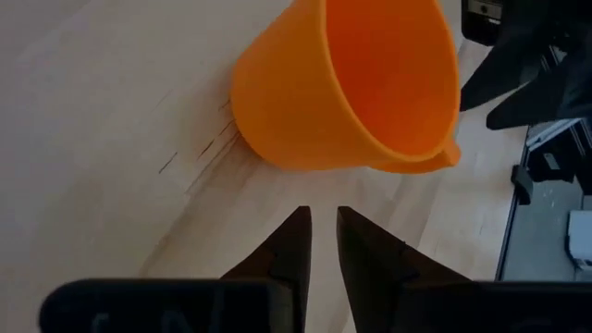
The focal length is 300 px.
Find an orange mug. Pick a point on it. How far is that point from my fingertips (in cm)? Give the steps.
Where the fingertips would meet: at (325, 222), depth ≈ 11.0 cm
Orange mug: at (307, 123), depth ≈ 12.7 cm
Forward = object depth − fingertip depth = 12.7 − 11.0 = 1.7 cm
Right of the fingertips ≈ -0.6 cm
Down from the fingertips ≈ -3.9 cm
Straight-line distance = √(forward² + right² + down²) = √(1.7² + (-0.6)² + (-3.9)²) = 4.3 cm
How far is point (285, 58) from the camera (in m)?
0.124
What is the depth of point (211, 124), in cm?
16.5
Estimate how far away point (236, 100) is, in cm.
16.2
